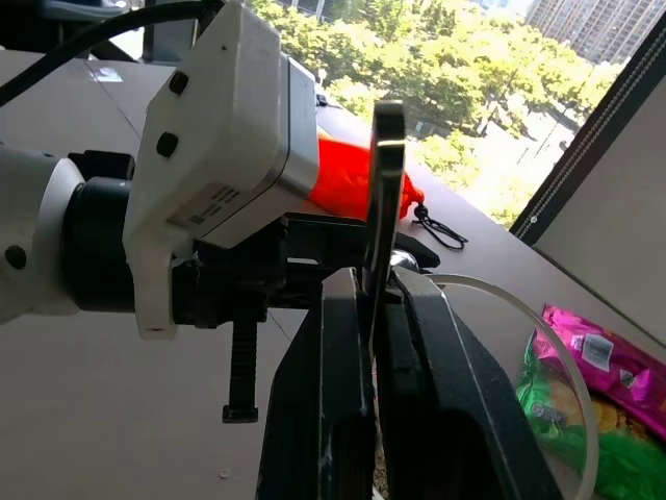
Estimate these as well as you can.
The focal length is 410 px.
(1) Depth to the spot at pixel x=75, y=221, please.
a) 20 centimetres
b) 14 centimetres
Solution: b
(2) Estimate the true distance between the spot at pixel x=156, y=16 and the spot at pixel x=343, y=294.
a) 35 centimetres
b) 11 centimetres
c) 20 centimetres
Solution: b
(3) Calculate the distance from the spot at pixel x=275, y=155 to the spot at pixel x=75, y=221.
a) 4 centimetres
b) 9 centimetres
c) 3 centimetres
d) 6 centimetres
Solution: b
